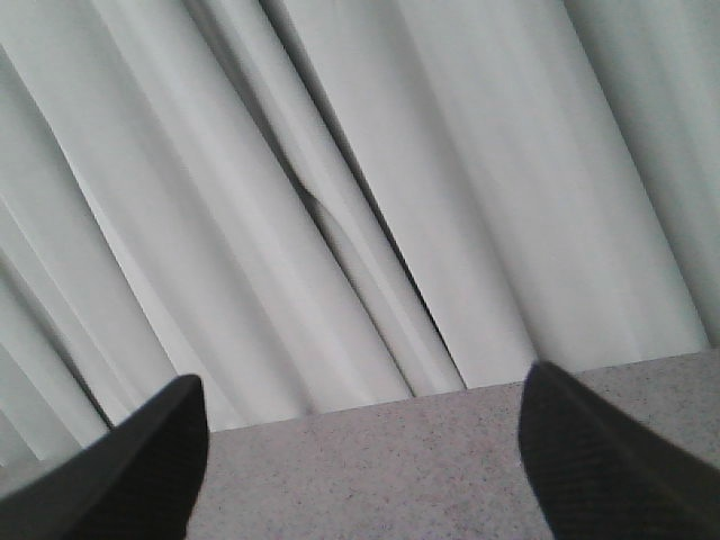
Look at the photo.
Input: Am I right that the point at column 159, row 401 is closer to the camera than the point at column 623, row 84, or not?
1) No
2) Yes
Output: 2
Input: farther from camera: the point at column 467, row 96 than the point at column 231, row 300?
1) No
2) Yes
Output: 1
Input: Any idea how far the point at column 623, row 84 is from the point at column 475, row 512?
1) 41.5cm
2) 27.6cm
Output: 1
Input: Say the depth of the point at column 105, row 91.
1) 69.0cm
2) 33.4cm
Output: 1
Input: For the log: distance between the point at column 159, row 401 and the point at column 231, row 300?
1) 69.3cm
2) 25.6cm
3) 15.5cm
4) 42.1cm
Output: 1
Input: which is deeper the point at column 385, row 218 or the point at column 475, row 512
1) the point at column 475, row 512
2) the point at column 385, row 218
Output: 2
